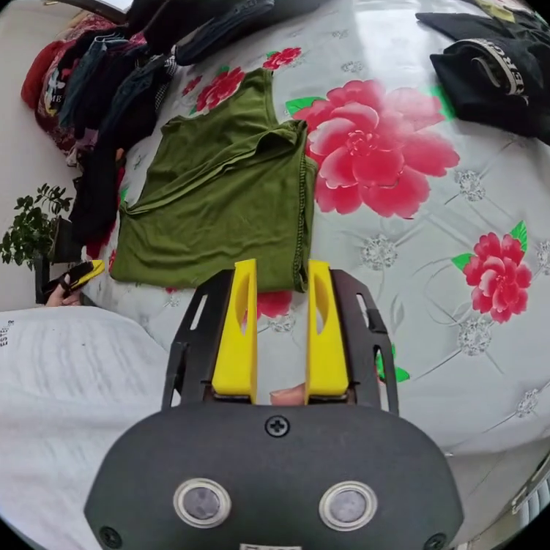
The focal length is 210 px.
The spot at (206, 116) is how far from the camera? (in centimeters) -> 39.1 cm or so.
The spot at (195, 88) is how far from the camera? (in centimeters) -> 47.8 cm or so.
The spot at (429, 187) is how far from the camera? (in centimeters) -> 18.9 cm or so.
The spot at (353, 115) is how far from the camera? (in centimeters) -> 23.7 cm or so.
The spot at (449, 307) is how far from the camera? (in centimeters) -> 17.4 cm or so.
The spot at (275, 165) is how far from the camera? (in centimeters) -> 28.9 cm or so.
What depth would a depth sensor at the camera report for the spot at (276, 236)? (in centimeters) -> 27.9 cm or so.
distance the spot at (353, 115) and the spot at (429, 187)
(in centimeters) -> Roughly 15.5 cm.
